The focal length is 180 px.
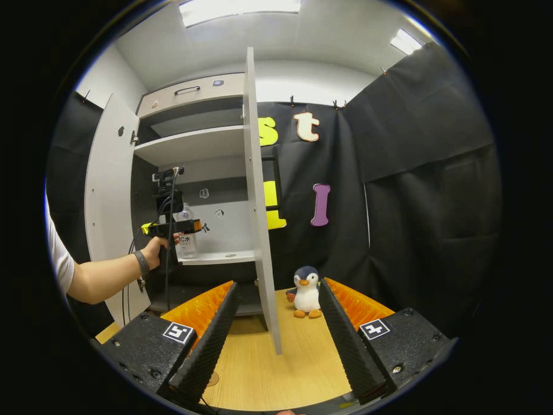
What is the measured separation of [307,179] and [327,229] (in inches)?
14.11

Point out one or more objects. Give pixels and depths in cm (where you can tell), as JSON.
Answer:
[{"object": "wooden table", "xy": [272, 367]}, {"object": "bottle", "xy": [186, 240], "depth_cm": 53.5}]

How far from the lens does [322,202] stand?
3.491 feet

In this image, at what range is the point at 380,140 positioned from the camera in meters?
0.861

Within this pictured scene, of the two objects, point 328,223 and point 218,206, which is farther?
point 328,223

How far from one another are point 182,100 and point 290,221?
893 mm

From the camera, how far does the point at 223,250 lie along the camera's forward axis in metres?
0.750

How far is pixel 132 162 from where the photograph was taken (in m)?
0.494

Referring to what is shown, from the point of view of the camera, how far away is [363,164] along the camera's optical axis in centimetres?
106.4

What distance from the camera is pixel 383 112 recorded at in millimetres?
753

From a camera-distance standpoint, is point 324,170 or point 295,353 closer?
point 295,353

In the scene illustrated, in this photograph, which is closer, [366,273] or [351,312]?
[351,312]

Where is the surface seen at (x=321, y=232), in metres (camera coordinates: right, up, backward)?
(0.271, -0.165, -1.063)

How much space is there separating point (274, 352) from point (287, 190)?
34.99 inches

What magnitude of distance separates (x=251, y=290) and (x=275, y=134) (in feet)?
3.142

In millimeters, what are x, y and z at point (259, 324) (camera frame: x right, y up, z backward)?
(-61, -475, -523)

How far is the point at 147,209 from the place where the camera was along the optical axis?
2.052 feet

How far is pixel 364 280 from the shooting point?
1.095m
